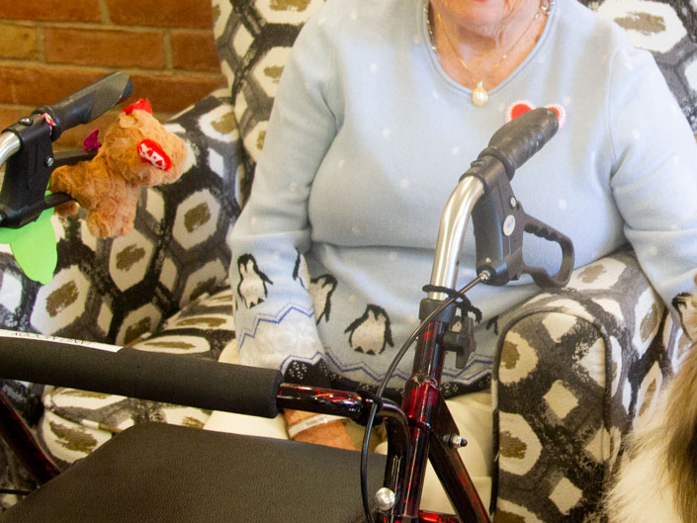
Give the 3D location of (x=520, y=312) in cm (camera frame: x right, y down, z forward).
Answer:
(20, 6, 170)

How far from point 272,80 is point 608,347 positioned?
0.94 metres

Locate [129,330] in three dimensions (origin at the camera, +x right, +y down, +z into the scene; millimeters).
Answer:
(-328, 103, 2212)

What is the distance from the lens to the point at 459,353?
4.67 ft

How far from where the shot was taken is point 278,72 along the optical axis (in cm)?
239

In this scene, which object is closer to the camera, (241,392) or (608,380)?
(241,392)

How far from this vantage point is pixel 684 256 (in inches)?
70.8

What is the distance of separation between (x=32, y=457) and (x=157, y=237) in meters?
0.52

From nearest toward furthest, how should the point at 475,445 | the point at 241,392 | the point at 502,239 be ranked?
the point at 241,392 → the point at 502,239 → the point at 475,445

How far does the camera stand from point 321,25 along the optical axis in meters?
1.97

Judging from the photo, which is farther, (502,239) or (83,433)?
(83,433)

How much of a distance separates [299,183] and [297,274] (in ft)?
0.40

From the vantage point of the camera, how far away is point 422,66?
192 centimetres

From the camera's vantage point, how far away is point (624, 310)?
1699 millimetres

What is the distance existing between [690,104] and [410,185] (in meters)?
0.56

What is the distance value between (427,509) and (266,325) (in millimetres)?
322

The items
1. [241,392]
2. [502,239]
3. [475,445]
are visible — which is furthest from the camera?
[475,445]

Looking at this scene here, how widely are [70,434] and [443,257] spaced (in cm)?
73

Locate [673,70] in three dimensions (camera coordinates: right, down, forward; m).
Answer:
(0.50, -0.29, 2.18)

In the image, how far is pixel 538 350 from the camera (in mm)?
1659

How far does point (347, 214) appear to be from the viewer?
1931 mm

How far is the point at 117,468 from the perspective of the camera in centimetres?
165

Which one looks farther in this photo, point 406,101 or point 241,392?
point 406,101
